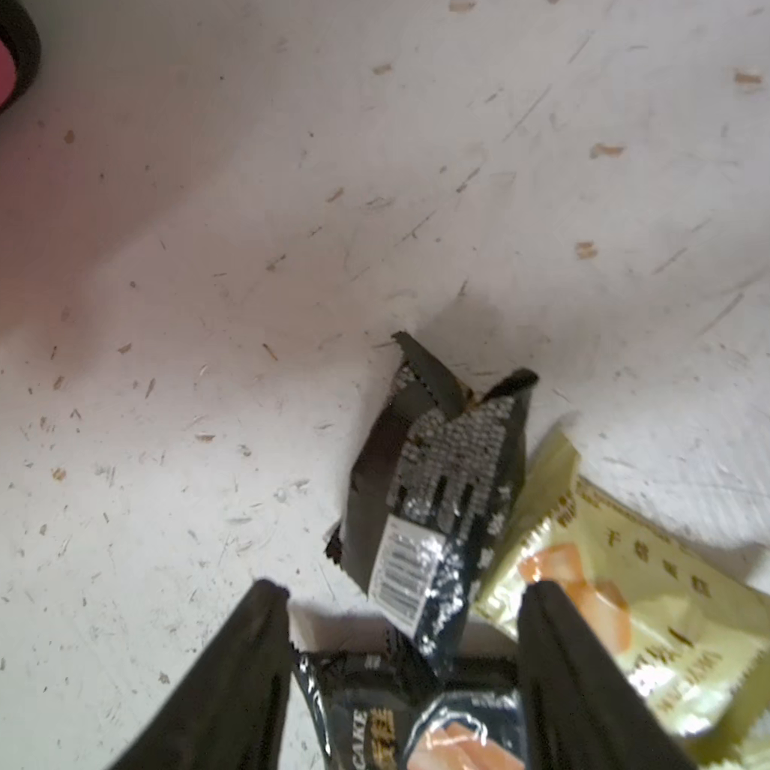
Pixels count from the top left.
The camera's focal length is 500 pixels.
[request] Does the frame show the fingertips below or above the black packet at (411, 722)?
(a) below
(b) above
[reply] (b)
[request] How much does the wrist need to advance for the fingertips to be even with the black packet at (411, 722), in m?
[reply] 0.018 metres
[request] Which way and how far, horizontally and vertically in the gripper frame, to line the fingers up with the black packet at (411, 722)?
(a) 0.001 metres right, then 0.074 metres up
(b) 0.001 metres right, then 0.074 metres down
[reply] (b)
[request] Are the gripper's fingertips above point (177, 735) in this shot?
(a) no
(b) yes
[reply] (b)
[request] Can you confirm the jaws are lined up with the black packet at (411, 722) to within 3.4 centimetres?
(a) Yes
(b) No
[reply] (b)
